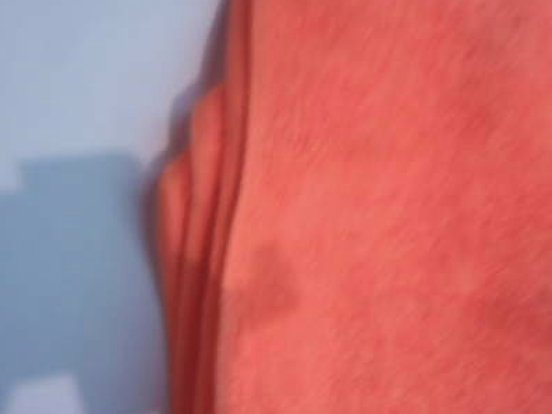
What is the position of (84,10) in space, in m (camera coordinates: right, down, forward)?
(-0.048, -0.049, 0.164)

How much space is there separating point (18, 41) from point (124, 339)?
0.08 metres

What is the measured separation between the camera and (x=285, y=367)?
159 millimetres

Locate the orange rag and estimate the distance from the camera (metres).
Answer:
[445,230], 0.174 metres

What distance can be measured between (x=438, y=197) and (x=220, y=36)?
73 mm

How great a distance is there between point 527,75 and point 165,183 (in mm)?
106

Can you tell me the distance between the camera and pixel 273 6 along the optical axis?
0.16 m

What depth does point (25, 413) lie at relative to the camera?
0.533ft

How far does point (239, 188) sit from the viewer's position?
0.510 feet

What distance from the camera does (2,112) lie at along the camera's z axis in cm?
16.0

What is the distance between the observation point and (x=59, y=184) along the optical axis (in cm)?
16.3

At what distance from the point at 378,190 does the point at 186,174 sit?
0.05 metres

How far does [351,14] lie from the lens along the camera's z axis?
0.539 feet

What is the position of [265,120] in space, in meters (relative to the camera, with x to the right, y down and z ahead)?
(-0.002, -0.021, 0.157)

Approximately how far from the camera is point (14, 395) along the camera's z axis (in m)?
0.16
